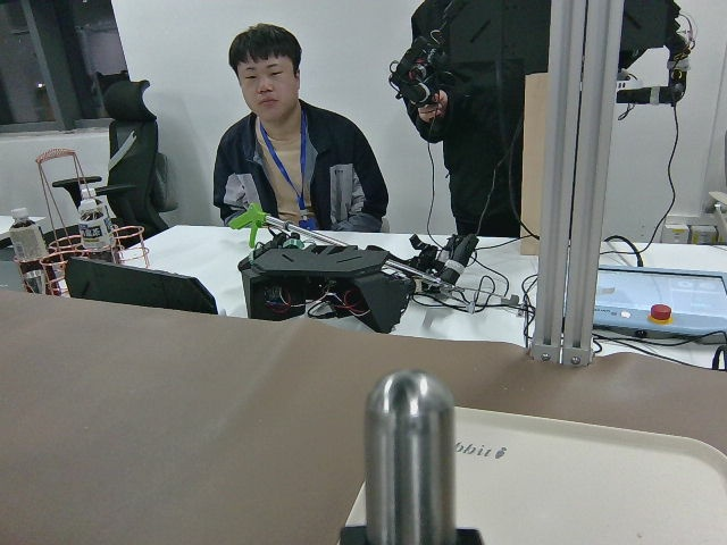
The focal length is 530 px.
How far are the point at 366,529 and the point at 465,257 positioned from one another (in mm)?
953

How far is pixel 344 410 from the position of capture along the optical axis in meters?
0.582

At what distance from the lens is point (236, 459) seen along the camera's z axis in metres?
0.526

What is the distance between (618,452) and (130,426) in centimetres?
51.0

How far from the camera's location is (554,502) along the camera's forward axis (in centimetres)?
44.3

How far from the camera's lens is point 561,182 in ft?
1.767

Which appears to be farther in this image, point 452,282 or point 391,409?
point 452,282

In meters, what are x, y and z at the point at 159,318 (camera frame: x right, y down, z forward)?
(-0.328, 0.076, 0.839)

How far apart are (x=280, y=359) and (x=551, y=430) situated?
34.6 centimetres

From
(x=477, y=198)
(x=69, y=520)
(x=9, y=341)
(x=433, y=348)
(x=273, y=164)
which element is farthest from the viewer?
(x=273, y=164)

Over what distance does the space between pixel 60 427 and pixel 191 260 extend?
0.802 m

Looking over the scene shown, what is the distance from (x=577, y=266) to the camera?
57.0cm

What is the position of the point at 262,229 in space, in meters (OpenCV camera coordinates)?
(-0.286, -0.115, 1.474)

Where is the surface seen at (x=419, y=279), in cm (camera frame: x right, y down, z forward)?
(10.8, 1.8, 103.2)

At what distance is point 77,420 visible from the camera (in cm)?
60.8

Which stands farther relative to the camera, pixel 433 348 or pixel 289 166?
pixel 289 166

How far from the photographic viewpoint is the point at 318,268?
35.87 inches

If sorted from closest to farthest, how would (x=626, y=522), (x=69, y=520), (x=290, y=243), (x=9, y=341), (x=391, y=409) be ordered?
(x=391, y=409) < (x=626, y=522) < (x=69, y=520) < (x=9, y=341) < (x=290, y=243)

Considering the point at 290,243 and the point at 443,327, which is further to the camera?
the point at 290,243

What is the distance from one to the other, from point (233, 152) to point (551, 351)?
4.206ft

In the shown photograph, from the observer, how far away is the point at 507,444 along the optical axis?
510 millimetres

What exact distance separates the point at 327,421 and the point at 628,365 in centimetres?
34.9

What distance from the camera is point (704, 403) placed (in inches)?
21.21
